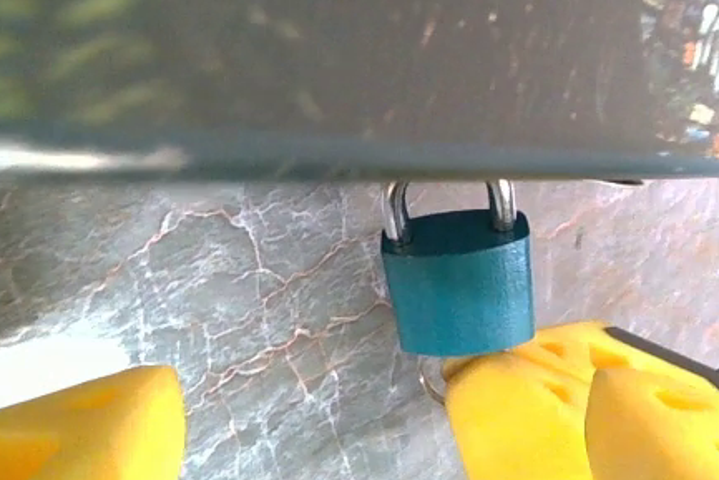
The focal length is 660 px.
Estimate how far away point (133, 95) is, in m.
0.040
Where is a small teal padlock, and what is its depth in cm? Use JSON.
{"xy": [459, 286], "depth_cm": 11.5}
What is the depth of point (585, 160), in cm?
7.3
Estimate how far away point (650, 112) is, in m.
0.077
